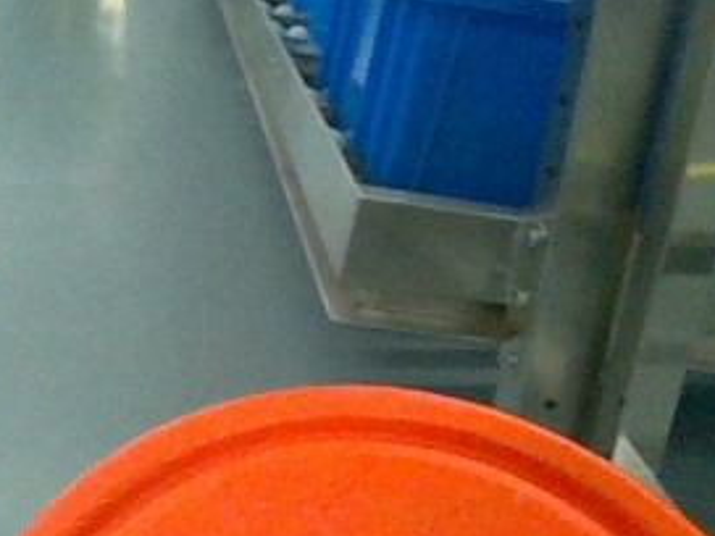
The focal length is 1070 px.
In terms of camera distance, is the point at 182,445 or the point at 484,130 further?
the point at 484,130

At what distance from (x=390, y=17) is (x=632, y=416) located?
364mm

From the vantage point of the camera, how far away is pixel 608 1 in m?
0.71

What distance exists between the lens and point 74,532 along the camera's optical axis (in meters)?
0.06

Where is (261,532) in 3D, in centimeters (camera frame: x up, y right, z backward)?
(-1.6, -0.6, -6.5)

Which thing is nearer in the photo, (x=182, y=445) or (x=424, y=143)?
(x=182, y=445)

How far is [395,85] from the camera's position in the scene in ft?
2.79

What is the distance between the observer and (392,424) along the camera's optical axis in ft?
0.23

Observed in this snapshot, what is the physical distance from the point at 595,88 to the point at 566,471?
0.69 m

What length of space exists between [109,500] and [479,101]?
0.79 m

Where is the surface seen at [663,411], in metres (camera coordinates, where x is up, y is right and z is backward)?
(-0.104, 0.216, -0.786)

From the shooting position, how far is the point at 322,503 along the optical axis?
66 millimetres

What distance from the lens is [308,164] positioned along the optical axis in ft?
3.22

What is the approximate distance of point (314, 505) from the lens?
6.6cm

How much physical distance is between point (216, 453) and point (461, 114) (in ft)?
2.57

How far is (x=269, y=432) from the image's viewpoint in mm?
68

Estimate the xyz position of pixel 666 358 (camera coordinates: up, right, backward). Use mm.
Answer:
(-65, 211, -769)

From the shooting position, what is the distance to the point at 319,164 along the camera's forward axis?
3.059 ft

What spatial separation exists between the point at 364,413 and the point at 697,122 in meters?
0.67

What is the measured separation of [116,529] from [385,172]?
2.628ft
